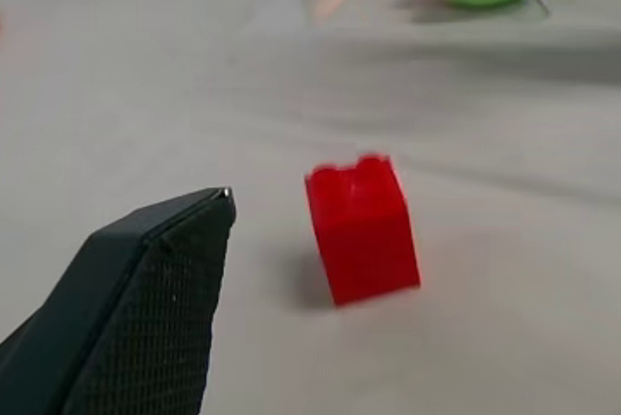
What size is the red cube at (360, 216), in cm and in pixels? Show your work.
Physical span ≈ 4.5 cm
Edge pixels: (348, 168), (380, 295)
Apparent span = sqrt((380 - 348)^2 + (295 - 168)^2) = 131 px
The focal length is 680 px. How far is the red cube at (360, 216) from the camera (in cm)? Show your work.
Depth = focal length * physical span / apparent span = 680 * 4.5 / 131 = 23.4 cm
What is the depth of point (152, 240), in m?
0.076
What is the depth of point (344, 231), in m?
0.216
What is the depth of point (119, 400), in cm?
6.4
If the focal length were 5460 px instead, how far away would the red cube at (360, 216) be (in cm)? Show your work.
Depth = focal length * physical span / apparent span = 5460 * 4.5 / 131 = 187.6 cm
